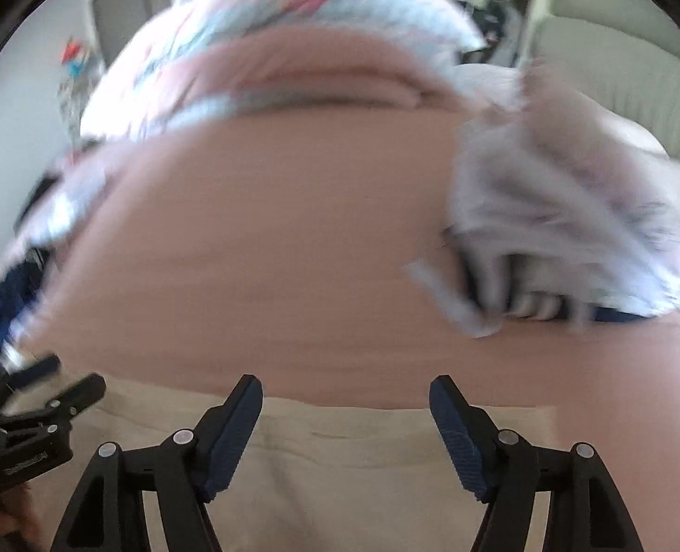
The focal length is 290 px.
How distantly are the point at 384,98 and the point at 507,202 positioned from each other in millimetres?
426

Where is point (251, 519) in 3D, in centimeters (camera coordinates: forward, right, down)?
(10.6, -4.9, 12.7)

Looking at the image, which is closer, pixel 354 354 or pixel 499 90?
pixel 354 354

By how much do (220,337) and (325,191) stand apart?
17.2 cm

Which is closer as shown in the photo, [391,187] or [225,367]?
[225,367]

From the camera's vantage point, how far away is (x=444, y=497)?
0.348 ft

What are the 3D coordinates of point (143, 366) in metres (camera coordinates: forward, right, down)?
(0.170, -0.147, 0.063)

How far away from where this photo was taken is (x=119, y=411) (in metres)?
0.146

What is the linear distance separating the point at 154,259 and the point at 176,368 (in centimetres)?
13.4

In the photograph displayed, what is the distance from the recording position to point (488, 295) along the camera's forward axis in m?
0.174

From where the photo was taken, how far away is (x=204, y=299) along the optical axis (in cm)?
20.4

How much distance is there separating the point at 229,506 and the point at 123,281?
0.766 ft

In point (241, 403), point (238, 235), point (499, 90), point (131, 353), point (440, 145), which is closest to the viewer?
point (241, 403)

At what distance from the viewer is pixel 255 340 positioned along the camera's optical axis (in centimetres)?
17.8

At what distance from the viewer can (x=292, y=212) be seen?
10.24 inches

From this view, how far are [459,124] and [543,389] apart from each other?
409mm

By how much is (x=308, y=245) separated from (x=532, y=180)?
0.563 feet

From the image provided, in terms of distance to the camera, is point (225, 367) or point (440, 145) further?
point (440, 145)

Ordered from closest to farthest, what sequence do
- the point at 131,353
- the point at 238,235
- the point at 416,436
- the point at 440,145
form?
1. the point at 416,436
2. the point at 131,353
3. the point at 238,235
4. the point at 440,145

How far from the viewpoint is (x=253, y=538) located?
9.8 cm

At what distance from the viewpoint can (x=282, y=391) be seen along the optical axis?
0.155m

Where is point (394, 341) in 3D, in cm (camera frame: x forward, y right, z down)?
(16.9, 3.3, 3.9)

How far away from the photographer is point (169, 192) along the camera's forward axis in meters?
0.330
